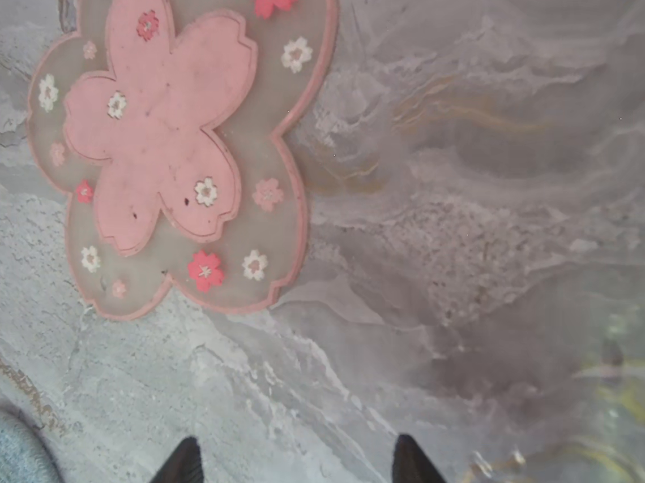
Depth-wise, the surface at x=145, y=113 or the surface at x=12, y=384: which comes first? Answer in a sentence. Answer: The surface at x=145, y=113 sits closer.
Please give distance of the surface at x=409, y=169 from the surface at x=188, y=126. Tell me briefly. Answer: Just about 8.3 centimetres.
Find the distance between the surface at x=188, y=126 and the camera. Answer in a sentence. Answer: It's 14.0 centimetres away.
